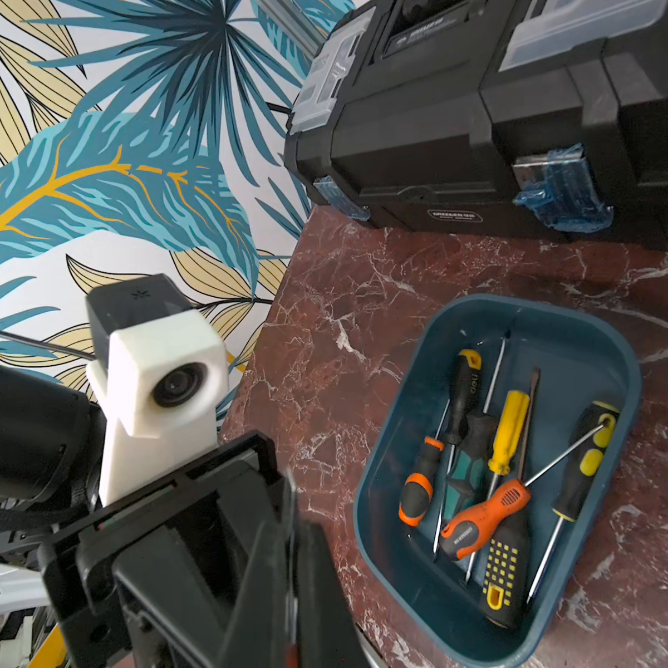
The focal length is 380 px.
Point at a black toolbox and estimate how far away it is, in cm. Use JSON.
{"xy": [420, 123], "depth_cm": 29.9}
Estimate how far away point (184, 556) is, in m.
0.131
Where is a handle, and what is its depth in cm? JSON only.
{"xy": [468, 532], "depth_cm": 29.7}
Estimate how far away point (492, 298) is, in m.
0.319
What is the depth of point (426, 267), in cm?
46.8
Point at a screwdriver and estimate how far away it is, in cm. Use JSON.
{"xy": [598, 418], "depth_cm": 27.1}
